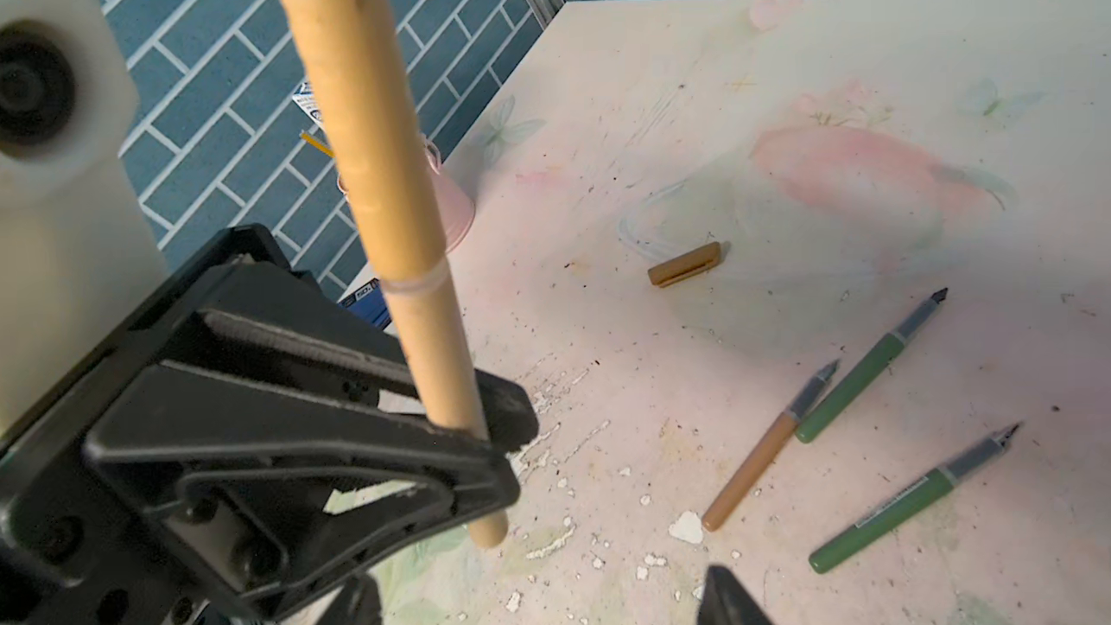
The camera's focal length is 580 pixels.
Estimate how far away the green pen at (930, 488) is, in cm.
29.1
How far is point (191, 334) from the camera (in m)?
0.130
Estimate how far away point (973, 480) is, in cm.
30.0
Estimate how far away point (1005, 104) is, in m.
0.401
